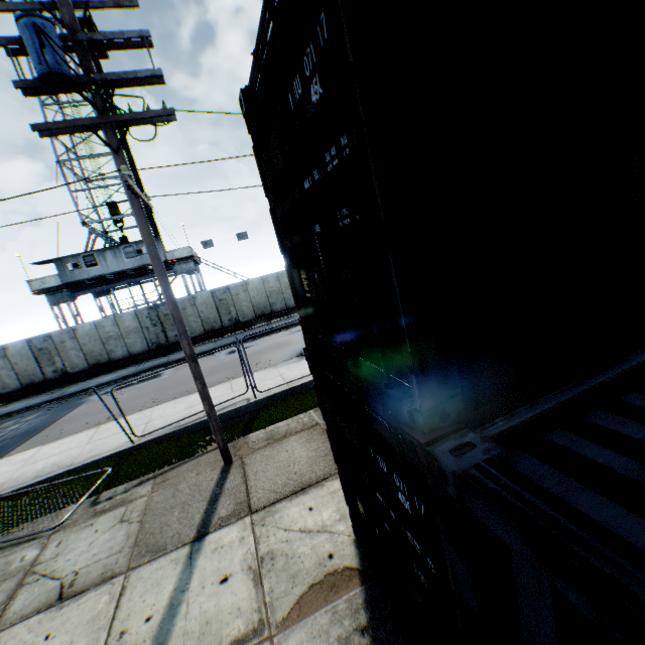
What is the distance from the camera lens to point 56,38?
17.1ft

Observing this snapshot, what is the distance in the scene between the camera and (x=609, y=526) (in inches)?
48.7

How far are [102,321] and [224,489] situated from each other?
1886 cm

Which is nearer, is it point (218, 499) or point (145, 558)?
point (145, 558)

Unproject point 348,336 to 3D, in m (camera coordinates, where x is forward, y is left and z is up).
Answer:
(2.69, -0.21, -0.11)

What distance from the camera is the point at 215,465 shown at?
24.8 feet

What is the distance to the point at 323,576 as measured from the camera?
435cm

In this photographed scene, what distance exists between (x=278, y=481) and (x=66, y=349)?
67.6 ft

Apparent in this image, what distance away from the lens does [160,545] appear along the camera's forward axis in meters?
5.59

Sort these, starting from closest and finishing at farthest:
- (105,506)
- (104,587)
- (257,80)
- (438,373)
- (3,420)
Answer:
1. (438,373)
2. (257,80)
3. (104,587)
4. (105,506)
5. (3,420)

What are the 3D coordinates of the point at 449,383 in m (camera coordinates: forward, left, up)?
(1.87, -0.74, -0.35)

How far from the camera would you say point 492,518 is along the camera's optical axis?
1.40 metres

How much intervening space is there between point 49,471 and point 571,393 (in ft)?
41.5

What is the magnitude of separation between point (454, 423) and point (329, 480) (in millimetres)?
4903

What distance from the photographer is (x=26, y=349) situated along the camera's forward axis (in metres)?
19.6

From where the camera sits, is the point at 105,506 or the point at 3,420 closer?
the point at 105,506

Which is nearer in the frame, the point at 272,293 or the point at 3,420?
the point at 3,420

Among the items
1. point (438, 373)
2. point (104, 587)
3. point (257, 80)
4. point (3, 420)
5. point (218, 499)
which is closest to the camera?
point (438, 373)

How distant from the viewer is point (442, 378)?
185 cm

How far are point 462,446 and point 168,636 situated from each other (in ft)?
16.1

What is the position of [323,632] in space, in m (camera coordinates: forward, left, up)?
(3.72, -0.01, -3.57)

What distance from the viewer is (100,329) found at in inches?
815

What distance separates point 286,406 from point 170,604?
5.78 meters
